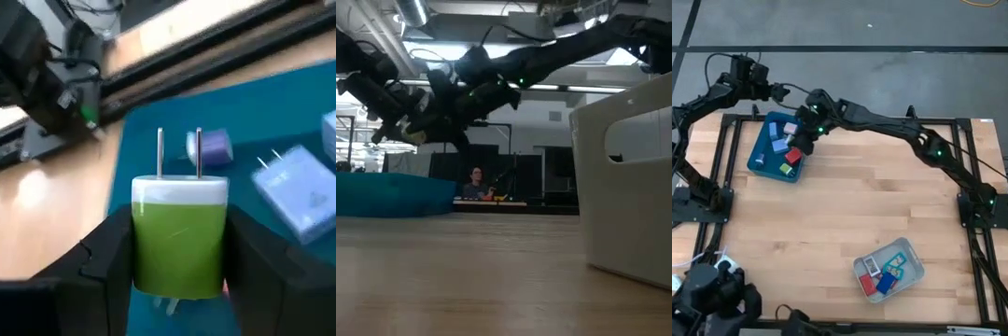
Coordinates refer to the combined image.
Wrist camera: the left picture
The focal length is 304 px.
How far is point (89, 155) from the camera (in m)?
0.381
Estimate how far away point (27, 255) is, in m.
0.343
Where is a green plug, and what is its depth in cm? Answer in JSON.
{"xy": [178, 245], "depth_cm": 8.6}
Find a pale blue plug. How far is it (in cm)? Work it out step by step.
Position in the image: (308, 198)
Edge pixels: (278, 158), (335, 226)
Size in pixels = √((335 − 278)² + (226 − 158)²) = 89 px
Physical size ≈ 6.0 cm
Depth = focal length × physical size / size in pixels = 304 × 6.0 / 89 = 20.5 cm
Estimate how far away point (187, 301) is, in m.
0.234
